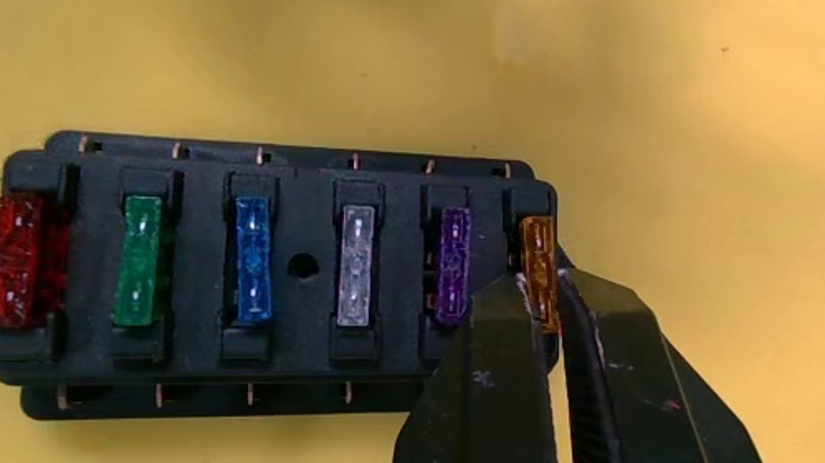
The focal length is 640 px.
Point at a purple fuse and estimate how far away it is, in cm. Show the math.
Pixel: (455, 233)
Endpoints: (450, 325), (457, 208)
Size in the image = √((457 - 450)² + (325 - 208)²) = 117 px
True size ≈ 2.1 cm
Distance = focal length · true size / size in the image = 640 · 2.1 / 117 = 11.5 cm
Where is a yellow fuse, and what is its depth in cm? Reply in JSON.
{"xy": [536, 229], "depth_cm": 11.8}
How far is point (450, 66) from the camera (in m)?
0.15
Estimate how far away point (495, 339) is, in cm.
7.6
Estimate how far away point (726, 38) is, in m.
0.16
